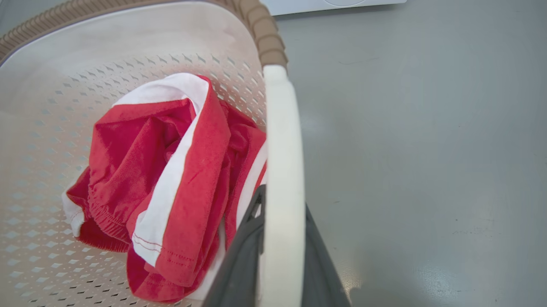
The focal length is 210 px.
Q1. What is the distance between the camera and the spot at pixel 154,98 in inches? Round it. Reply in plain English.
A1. The z-distance from the camera to the spot at pixel 154,98 is 7in.

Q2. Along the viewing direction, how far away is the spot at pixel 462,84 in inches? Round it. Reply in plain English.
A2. In camera coordinates, the spot at pixel 462,84 has a depth of 12in.

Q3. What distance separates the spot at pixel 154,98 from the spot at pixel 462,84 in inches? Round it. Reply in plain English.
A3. The estimated distance from the spot at pixel 462,84 to the spot at pixel 154,98 is 17in.

